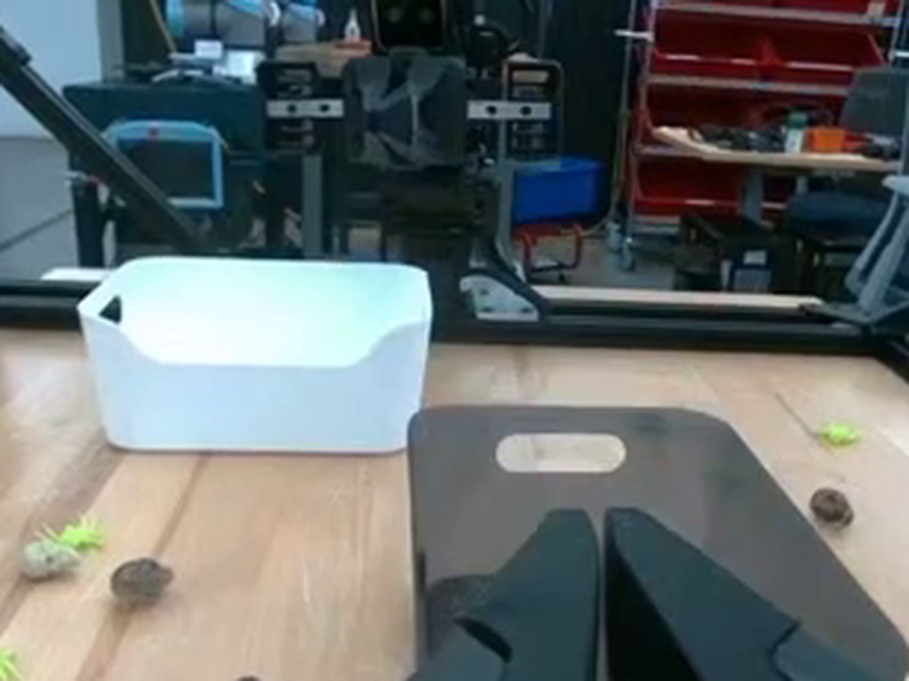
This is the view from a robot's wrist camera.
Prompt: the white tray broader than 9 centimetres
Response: yes

